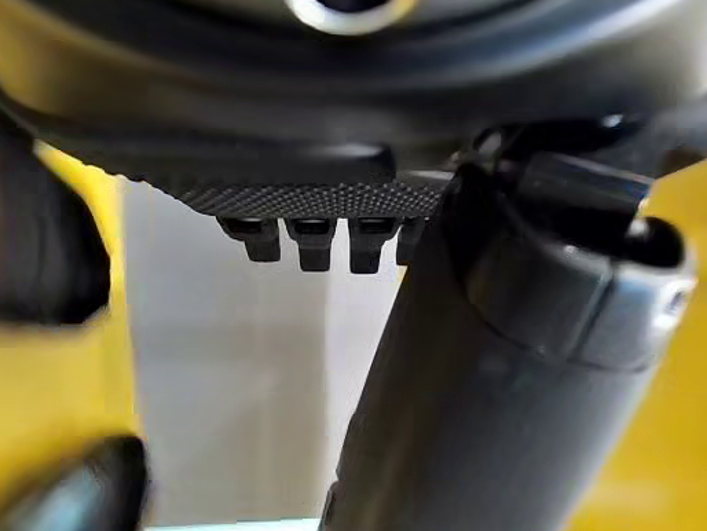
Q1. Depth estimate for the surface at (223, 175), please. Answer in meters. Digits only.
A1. 0.065

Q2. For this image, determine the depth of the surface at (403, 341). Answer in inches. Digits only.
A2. 2.9

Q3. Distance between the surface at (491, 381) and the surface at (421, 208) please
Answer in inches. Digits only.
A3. 1.6

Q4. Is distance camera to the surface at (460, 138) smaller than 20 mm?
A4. no

